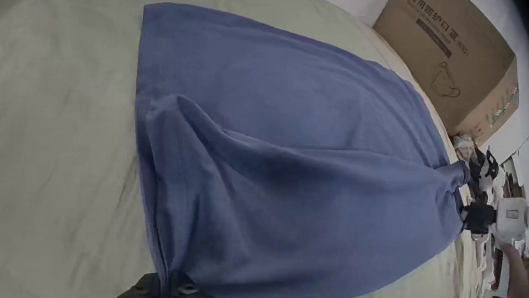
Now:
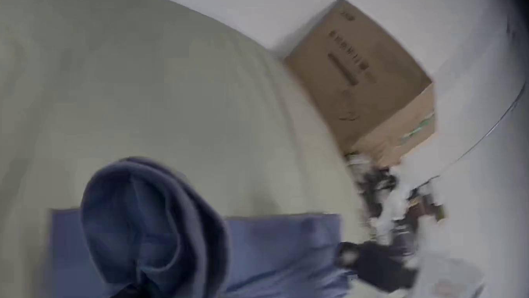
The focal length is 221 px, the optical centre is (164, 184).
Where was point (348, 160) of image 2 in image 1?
[454, 142]
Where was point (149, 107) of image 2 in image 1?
[319, 105]
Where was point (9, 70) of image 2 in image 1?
[134, 64]
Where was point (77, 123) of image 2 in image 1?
[261, 133]
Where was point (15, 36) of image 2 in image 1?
[117, 22]
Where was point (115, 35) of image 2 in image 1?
[235, 14]
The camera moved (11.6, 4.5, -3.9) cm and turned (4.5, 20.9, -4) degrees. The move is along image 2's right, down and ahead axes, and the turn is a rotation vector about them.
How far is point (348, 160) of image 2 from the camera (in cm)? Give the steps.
Match in image 1: (454, 142)
Lens distortion: too large to triangulate
Depth ~ 63.6 cm
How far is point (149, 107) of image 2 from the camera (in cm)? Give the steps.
Match in image 1: (319, 105)
Lens distortion: too large to triangulate
Depth ~ 29.4 cm
